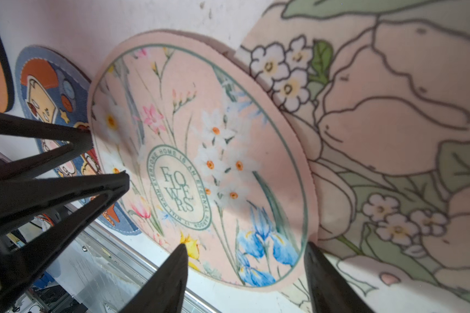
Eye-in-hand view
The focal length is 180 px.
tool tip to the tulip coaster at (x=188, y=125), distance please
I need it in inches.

3

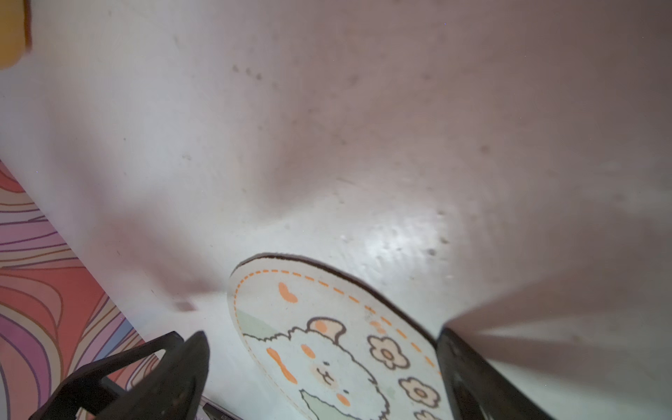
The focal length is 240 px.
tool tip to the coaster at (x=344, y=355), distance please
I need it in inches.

2

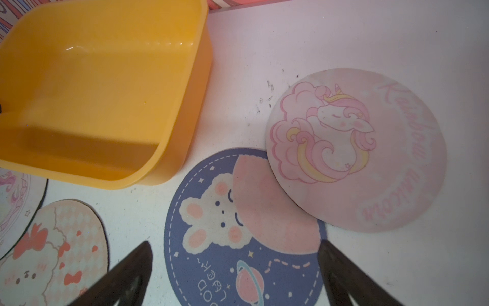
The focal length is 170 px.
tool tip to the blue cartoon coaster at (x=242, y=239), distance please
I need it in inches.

4

